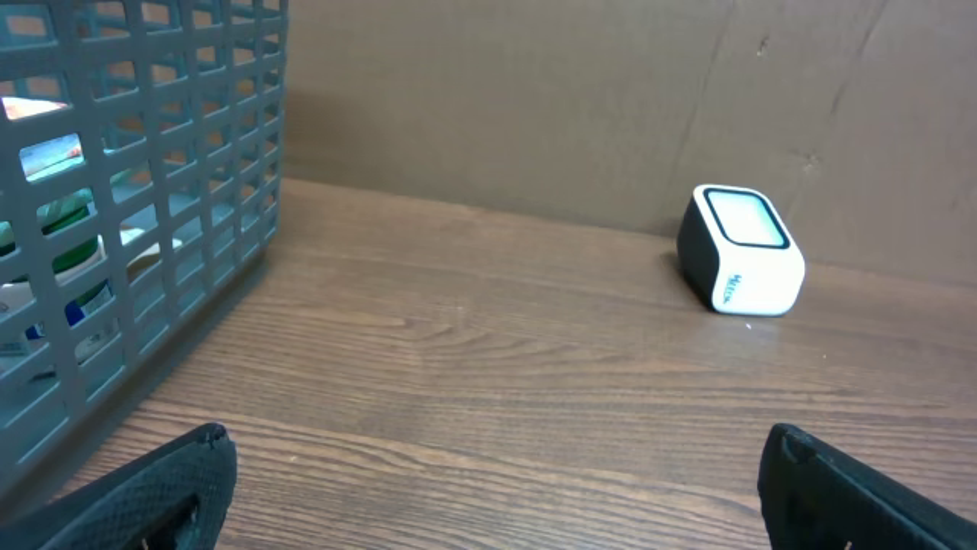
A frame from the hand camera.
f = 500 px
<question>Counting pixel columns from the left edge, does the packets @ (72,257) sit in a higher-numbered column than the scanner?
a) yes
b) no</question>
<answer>b</answer>
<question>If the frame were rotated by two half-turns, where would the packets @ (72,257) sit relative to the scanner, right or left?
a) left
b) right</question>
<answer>a</answer>
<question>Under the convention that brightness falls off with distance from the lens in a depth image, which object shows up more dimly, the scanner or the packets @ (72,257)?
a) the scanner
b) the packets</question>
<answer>a</answer>
